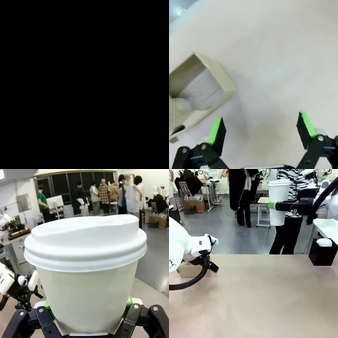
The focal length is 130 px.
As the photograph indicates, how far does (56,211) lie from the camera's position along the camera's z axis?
15.828 feet

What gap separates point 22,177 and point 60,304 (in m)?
6.426

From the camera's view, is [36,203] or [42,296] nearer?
[42,296]

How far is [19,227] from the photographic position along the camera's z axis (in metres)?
2.050

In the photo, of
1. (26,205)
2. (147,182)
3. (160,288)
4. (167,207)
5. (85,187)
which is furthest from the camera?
(85,187)

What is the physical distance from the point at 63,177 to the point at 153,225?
4810 millimetres

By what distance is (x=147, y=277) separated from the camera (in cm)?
188.9

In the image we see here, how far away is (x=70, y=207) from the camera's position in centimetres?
438.1

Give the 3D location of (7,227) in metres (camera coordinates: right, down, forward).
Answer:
(-1.312, -0.457, 1.893)

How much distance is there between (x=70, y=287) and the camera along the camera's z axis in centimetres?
7.1

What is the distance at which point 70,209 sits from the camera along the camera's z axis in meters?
4.409

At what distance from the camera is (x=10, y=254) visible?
1827 millimetres

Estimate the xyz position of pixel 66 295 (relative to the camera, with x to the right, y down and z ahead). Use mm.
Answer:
(-11, 26, 75)

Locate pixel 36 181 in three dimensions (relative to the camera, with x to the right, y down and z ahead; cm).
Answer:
(-223.1, -341.0, 512.8)

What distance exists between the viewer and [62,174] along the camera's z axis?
5589mm

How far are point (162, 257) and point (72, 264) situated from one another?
2.772 metres

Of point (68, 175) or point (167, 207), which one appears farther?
point (68, 175)

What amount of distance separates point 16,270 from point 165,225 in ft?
14.882

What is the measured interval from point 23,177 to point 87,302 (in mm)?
6446

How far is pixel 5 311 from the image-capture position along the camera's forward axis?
59.3 cm

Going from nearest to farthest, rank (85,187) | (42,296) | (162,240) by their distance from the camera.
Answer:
(42,296) → (162,240) → (85,187)

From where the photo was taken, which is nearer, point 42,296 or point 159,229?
point 42,296

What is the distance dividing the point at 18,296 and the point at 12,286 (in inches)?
2.06
